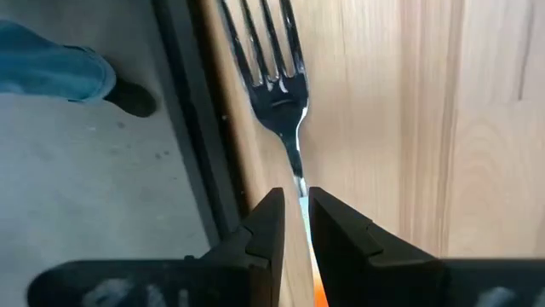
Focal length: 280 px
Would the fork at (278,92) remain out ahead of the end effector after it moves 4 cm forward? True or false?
false

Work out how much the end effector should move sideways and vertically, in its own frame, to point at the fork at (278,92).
left: 0.7 cm, up: 3.8 cm

